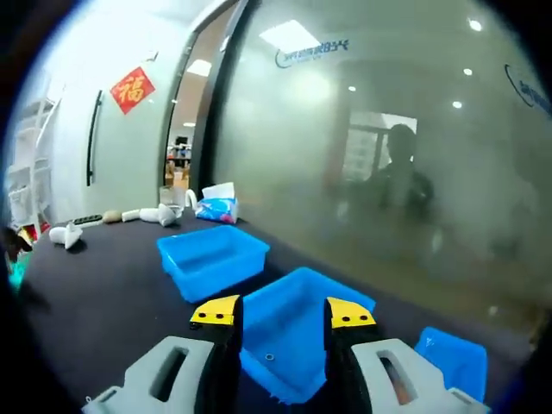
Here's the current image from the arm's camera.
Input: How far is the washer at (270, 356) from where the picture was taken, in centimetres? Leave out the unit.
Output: 15.5
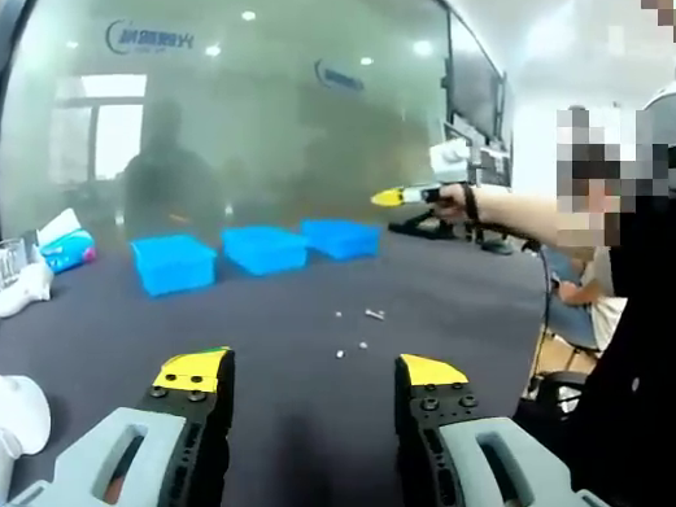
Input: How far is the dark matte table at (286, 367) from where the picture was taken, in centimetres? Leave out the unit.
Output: 23.7
